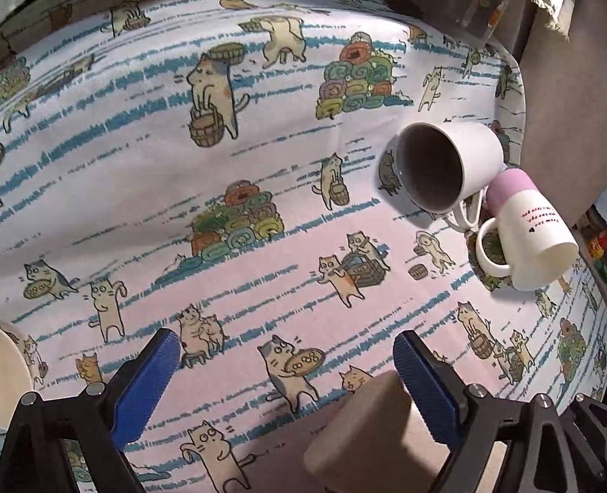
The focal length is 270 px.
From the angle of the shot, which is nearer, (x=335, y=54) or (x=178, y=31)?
(x=178, y=31)

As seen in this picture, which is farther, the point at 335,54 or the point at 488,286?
the point at 488,286

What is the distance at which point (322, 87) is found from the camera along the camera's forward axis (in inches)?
5.72

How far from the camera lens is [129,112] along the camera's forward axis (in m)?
0.092

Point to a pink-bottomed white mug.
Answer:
(531, 233)

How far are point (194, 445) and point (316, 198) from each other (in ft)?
0.678

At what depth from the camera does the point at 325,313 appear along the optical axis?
0.182 meters

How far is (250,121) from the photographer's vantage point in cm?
13.8

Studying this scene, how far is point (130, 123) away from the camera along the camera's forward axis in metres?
0.096

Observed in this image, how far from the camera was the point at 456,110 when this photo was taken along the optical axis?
0.248m

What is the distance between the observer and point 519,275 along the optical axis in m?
0.185

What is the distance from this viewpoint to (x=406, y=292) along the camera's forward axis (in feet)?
0.640

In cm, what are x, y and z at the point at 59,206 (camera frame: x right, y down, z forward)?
(-12.3, -2.2, 9.7)

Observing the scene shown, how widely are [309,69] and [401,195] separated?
0.162 metres

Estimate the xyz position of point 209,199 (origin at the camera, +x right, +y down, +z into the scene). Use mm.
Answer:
(-60, -31, 169)

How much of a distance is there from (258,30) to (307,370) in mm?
191

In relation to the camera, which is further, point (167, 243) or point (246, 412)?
point (167, 243)

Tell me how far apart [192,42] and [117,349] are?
19.2 cm
